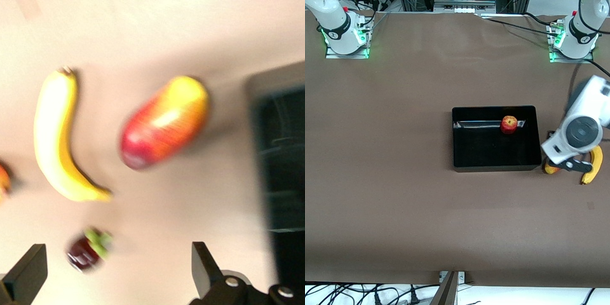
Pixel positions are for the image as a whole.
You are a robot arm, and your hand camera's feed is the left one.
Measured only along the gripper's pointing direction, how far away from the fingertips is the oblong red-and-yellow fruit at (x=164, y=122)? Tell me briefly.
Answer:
I'd say 8.8 centimetres.
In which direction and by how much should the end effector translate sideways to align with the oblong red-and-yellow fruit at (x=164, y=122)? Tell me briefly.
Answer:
Should be 3.8 centimetres right.
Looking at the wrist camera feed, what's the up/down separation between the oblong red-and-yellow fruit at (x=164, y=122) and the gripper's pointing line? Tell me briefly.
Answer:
You need 8.7 centimetres up.
